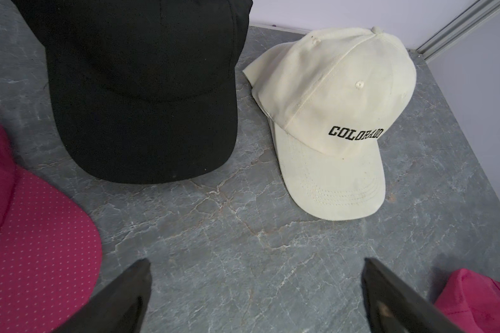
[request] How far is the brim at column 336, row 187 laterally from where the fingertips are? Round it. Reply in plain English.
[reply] With respect to the gripper tips, the lateral displacement of the brim at column 336, row 187 is 11 centimeters right.
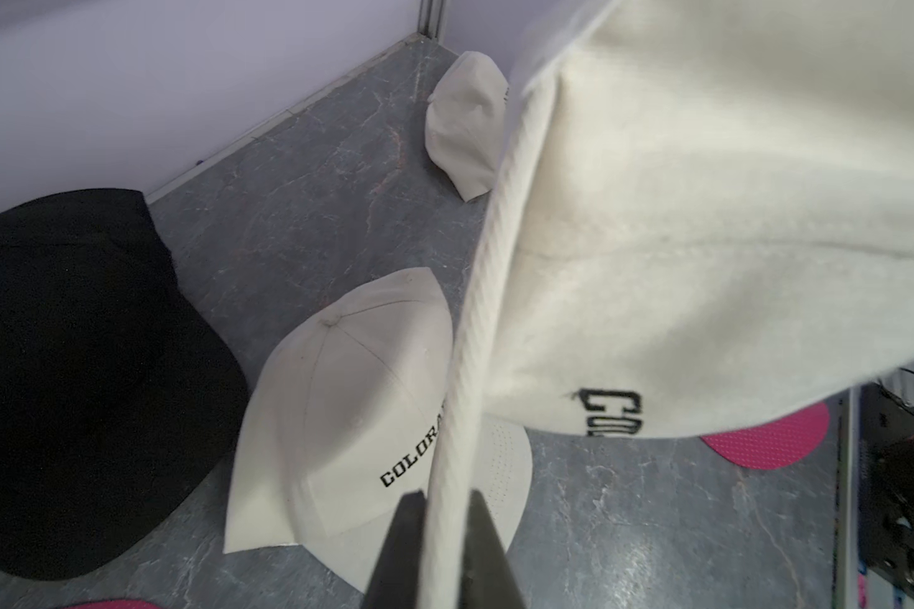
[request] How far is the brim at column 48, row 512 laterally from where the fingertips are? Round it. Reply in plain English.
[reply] With respect to the gripper tips, the lateral displacement of the brim at column 48, row 512 is 24 centimeters left.
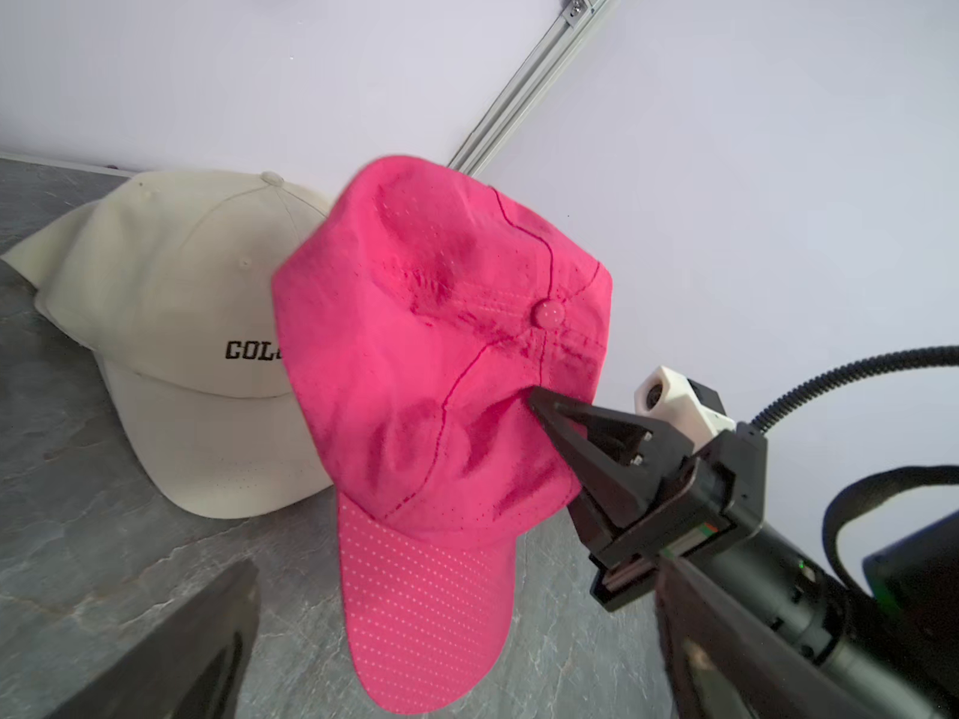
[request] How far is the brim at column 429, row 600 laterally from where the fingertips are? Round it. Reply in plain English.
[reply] With respect to the gripper tips, the lateral displacement of the brim at column 429, row 600 is 1 centimeter left.
